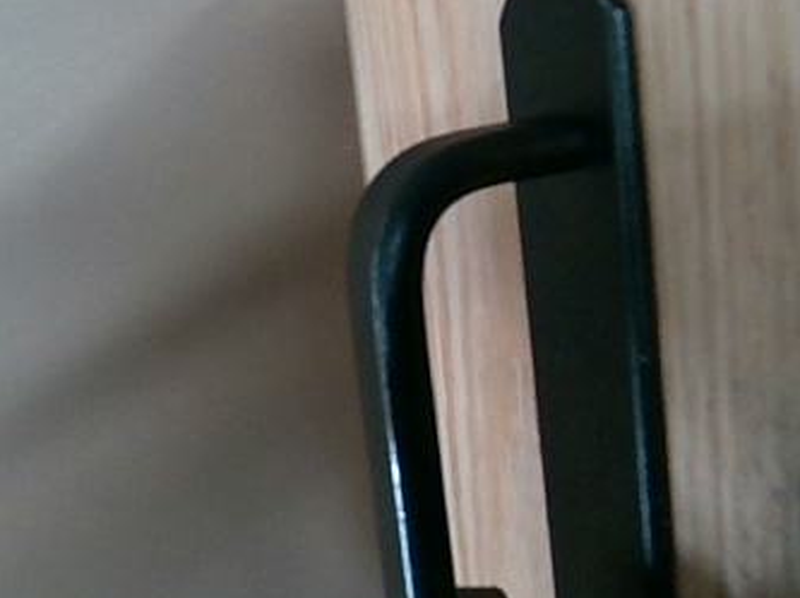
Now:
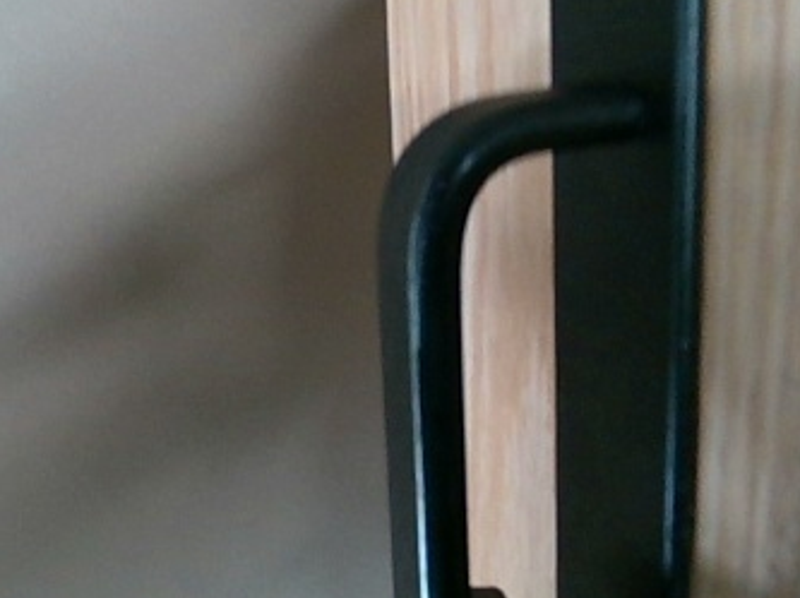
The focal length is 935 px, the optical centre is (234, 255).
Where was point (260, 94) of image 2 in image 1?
[12, 200]
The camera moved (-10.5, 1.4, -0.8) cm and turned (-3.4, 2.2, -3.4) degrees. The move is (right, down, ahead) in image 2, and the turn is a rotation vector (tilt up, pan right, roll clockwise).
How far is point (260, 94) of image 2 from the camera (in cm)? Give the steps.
Match in image 1: (12, 200)
Lens distortion: small
Without the rotation = (12, 200) rotated by (3.4, -2.2, 3.4) degrees = (-22, 129)
Shift in x = -22 − 260 = -282 px
Pixels from centre = -22 − 234 = -256 px
Depth = (focal length × move right − pixels from centre × move ahead) ÷ shift = (935 × (-10.5) − (-256) × (-0.8)) ÷ (-282) = (-9817.5 − 204.8) ÷ (-282) = -10022.3 ÷ (-282) = 35.5 cm
